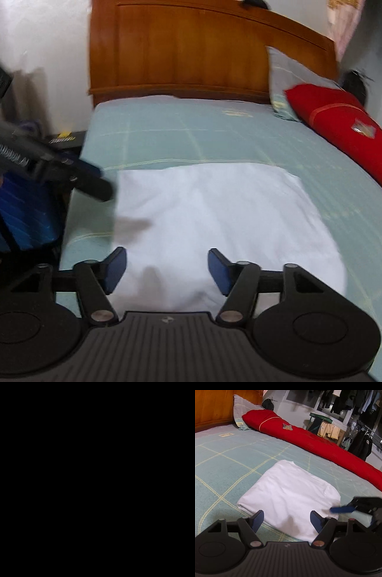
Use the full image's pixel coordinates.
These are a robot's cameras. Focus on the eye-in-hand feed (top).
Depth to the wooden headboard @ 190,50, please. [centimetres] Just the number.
81.3
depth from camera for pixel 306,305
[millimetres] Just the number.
56
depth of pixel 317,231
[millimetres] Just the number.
234
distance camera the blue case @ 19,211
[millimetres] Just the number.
591
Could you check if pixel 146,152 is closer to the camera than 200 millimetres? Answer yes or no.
no
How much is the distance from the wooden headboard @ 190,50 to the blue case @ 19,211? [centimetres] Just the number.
94.0
